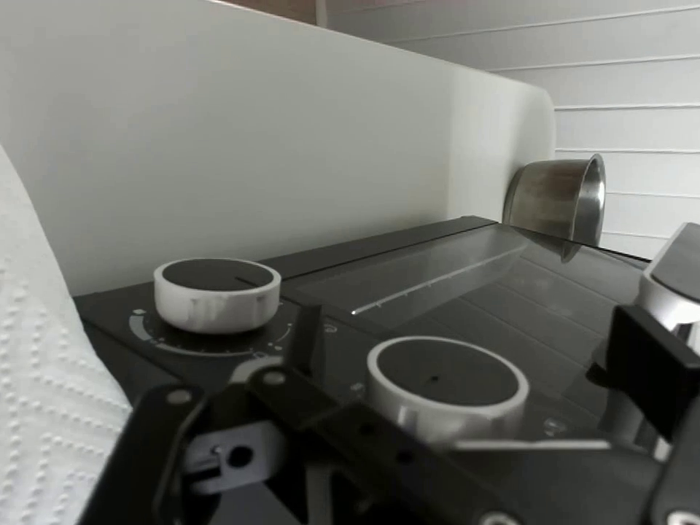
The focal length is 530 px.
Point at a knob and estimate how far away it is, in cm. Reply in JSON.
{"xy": [216, 294], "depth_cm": 17.2}
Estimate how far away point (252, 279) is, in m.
0.190
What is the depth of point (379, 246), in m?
0.364
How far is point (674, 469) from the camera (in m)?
0.079
